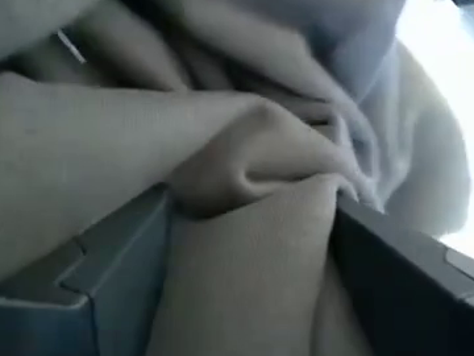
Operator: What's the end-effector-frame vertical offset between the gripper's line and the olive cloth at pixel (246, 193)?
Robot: Shift 1.3 cm up to line up.
